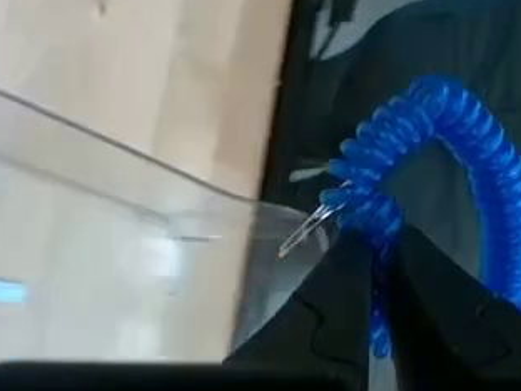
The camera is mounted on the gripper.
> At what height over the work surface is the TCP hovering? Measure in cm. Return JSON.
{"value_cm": 21.8}
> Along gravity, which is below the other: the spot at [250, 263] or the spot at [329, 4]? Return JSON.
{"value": "spot at [250, 263]"}
